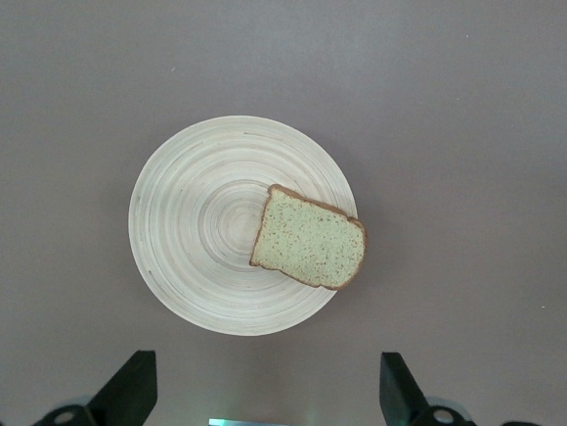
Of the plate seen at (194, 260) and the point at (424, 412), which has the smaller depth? Should be the point at (424, 412).
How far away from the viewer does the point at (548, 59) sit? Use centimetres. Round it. The camera is 47 centimetres from the point at (548, 59).
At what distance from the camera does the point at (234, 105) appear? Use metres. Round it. 0.49 metres or so.
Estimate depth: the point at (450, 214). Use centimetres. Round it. Depth: 52 centimetres.
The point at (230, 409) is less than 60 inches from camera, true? yes
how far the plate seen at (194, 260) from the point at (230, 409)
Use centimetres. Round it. Around 27 centimetres, point to point.
